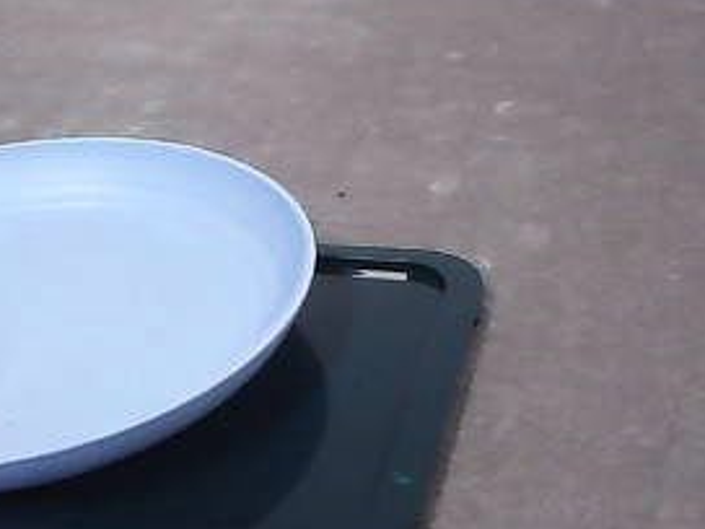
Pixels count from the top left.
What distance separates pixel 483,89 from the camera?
Approximately 57.3 centimeters.
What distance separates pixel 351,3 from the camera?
Approximately 69.9 centimeters.
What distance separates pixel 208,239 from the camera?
Approximately 41.3 centimeters.
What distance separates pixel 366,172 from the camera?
Approximately 49.7 centimeters.
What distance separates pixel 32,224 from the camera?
Approximately 43.6 centimeters.
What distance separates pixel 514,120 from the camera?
Approximately 53.7 centimeters.
